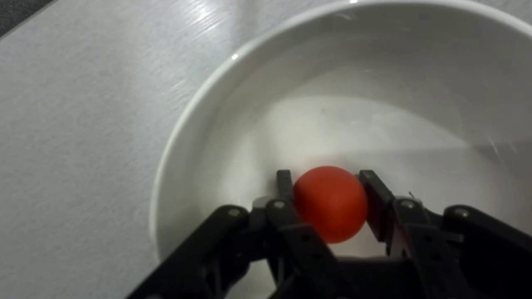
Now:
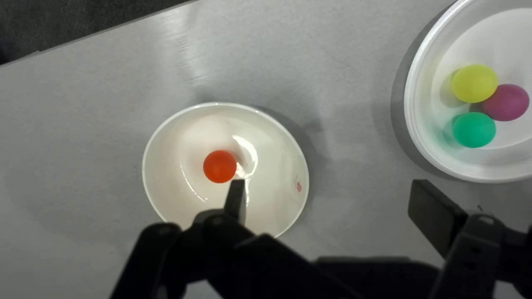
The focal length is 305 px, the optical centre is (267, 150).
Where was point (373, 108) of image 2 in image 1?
out of view
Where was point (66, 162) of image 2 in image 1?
[23, 273]
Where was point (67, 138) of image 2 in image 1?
[18, 224]
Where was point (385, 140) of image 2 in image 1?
out of view
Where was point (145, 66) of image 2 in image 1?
[142, 46]
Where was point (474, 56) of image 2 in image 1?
out of view
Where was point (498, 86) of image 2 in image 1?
out of view
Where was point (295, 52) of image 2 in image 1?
out of view
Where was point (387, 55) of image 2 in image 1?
out of view
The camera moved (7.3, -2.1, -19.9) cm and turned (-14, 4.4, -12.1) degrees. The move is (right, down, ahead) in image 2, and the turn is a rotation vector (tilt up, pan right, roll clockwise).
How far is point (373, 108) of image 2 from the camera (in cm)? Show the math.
Match in image 1: out of view, so can't triangulate
Depth ~ 35.7 cm
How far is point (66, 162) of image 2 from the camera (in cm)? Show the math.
Match in image 1: (23, 273)
Lens distortion: small
Corrected for the turn = (23, 273) rotated by (14, -4.4, 12.1) degrees = (-18, 143)
Parallax in x = -18 - 66 = -84 px
Pixels from centre = -18 - 267 = -285 px
Depth = (focal length * move right - pixels from centre * move ahead) / parallax = (305 * 7.3 - (-285) * (-19.9)) / (-84) = (2226.5 - 5671.5) / (-84) = -3445 / (-84) = 41.0 cm
